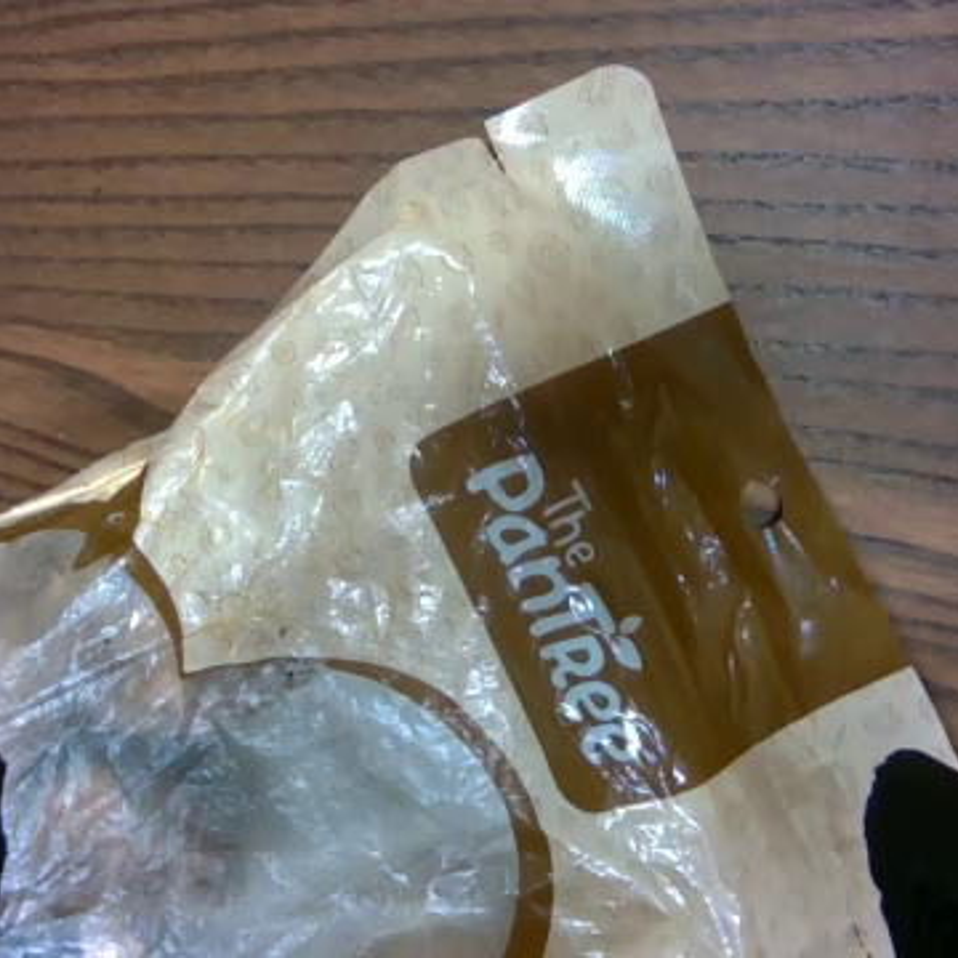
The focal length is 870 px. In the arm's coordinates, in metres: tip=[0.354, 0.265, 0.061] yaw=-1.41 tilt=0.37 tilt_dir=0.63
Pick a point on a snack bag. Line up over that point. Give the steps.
Snack bag: pixel (424, 669)
Spot straight below the gripper: (509, 653)
Offset right in the image: about -0.015 m
Offset up in the image: about -0.004 m
Image right, in the arm's axes = (cos(yaw), sin(yaw)) = (cos(-1.41), sin(-1.41)) = (0.160, -0.987)
Image up, in the arm's axes = (-sin(yaw), cos(yaw)) = (0.987, 0.160)
Move = offset right * image right + offset up * image up = -0.015 * (0.160, -0.987) + (-0.004) * (0.987, 0.160) = (-0.006, 0.014) m
Goal = tip + move = (0.354, 0.265) + (-0.006, 0.014) = (0.348, 0.279) m
Distance to move = sqrt((-0.006)^2 + 0.014^2) = 0.015 m
Lined up already (within 0.02 m)? 0.015 < 0.02, so yes
